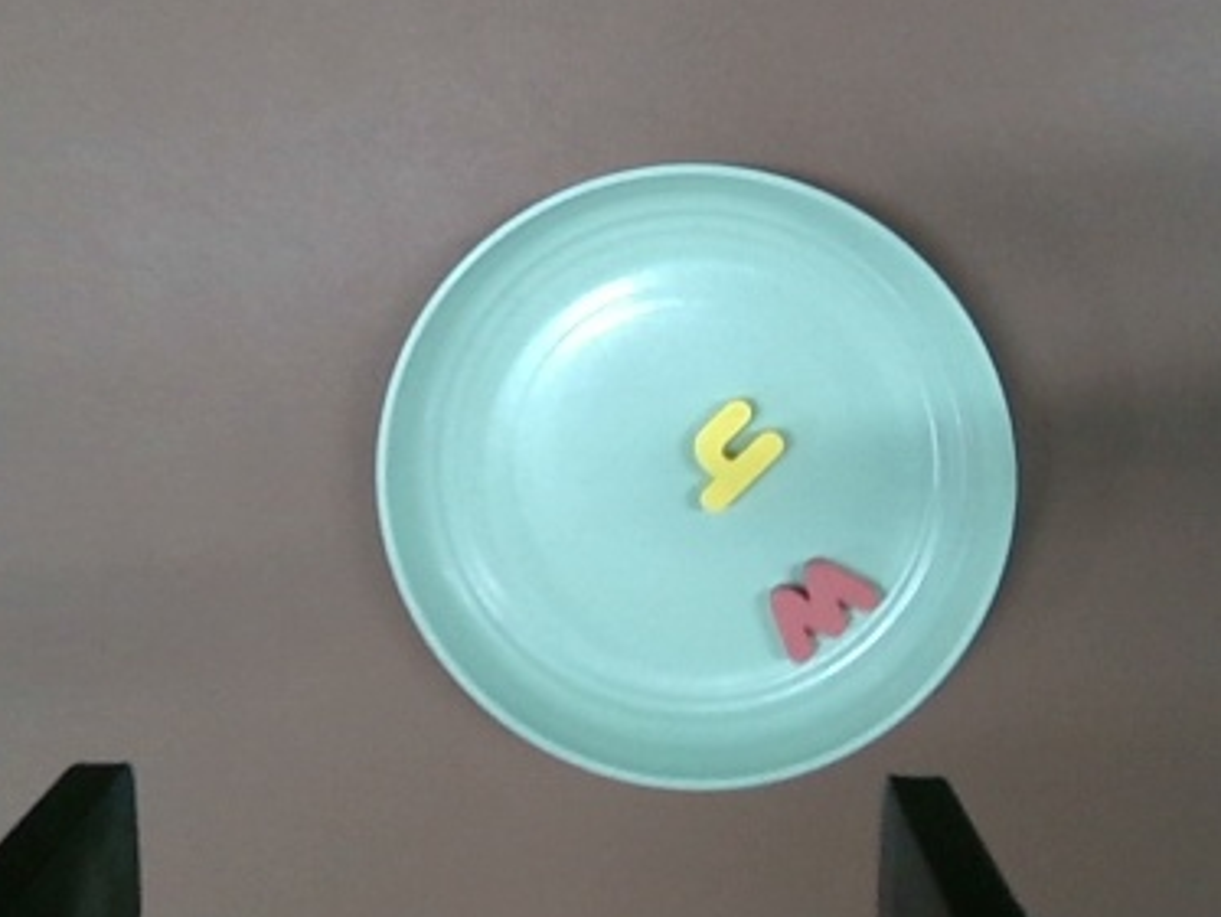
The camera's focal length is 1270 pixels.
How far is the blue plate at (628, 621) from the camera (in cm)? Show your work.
True size ≈ 19.8 cm
Edges: (411, 333), (981, 618)
Size in pixels = √((981 - 411)² + (618 - 333)²) = 637 px
Depth = focal length · true size / size in pixels = 1270 · 19.8 / 637 = 39.5 cm
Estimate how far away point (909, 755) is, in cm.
42.4
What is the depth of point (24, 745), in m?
0.464
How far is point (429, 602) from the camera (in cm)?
41.4
